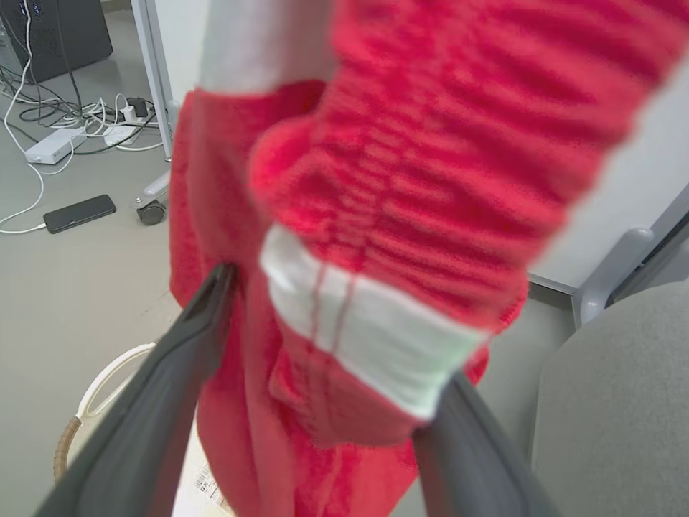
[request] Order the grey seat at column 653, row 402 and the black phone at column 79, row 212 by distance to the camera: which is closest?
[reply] the grey seat
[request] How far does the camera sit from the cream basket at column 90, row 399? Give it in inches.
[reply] 14.2 inches
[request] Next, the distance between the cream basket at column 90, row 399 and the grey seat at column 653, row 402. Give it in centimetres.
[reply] 54.5 centimetres
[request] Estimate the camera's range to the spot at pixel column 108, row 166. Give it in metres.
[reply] 0.972 metres
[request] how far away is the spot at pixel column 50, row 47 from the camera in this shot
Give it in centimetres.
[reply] 129.3 centimetres
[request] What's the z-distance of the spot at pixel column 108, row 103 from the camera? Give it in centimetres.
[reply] 126.6 centimetres
